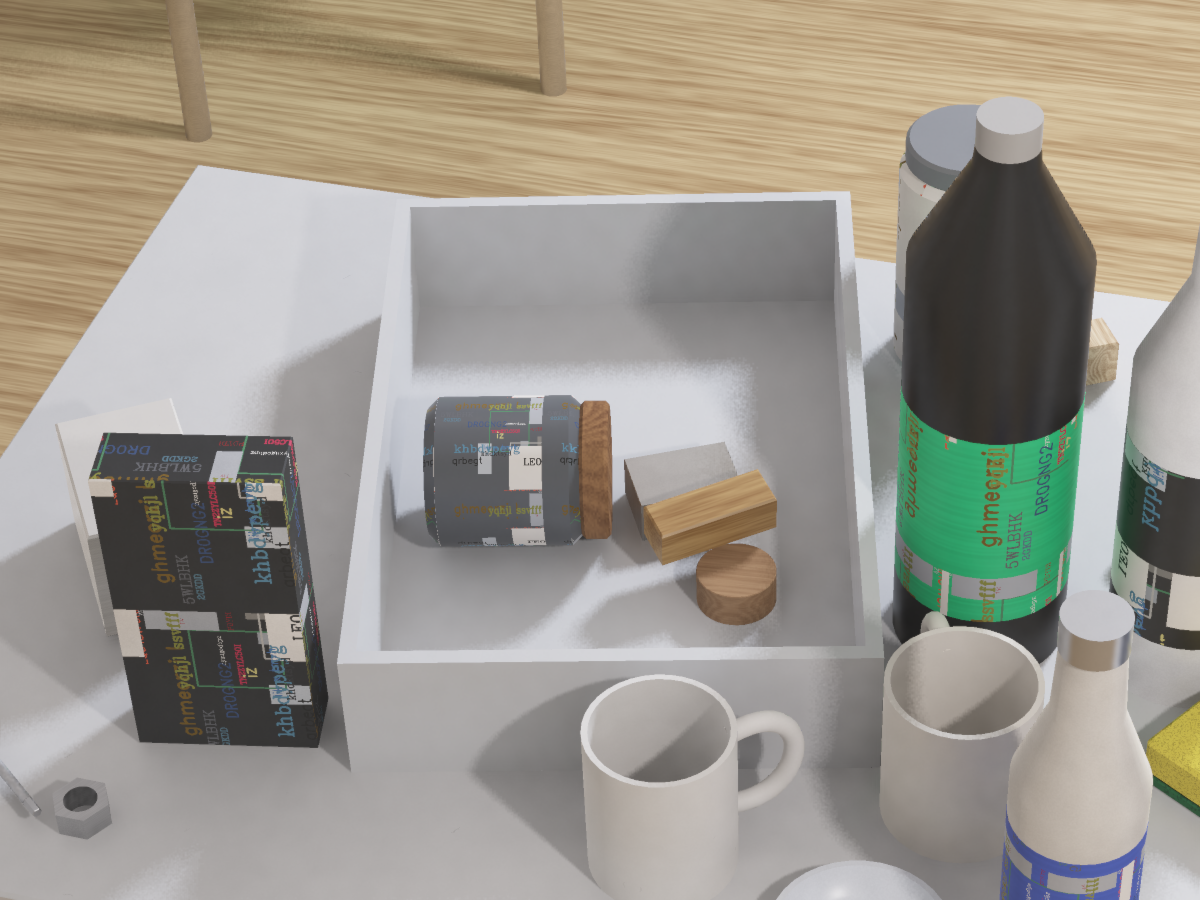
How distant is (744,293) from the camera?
171.5 cm

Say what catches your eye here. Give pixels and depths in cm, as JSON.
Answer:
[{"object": "nut", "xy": [76, 799], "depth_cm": 143.2}, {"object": "cylinder", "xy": [736, 584], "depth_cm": 150.6}]

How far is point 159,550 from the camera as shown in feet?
4.525

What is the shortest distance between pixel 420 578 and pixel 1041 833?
1.423 ft

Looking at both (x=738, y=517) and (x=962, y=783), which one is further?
(x=738, y=517)

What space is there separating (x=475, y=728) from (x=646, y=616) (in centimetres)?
13.6

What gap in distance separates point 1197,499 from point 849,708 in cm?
19.3

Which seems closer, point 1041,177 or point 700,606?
point 1041,177

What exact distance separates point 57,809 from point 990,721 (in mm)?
453

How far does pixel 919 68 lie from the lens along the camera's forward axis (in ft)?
10.318

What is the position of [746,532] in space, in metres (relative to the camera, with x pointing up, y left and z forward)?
(-0.043, -0.076, 1.528)

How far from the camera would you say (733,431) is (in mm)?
1630

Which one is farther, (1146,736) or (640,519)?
(640,519)

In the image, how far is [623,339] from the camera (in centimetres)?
169.6

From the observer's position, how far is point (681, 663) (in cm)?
139.2

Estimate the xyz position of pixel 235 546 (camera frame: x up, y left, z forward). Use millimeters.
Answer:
(-45, 171, 1374)

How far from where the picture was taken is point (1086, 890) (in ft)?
4.076

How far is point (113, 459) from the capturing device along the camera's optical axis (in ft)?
4.476
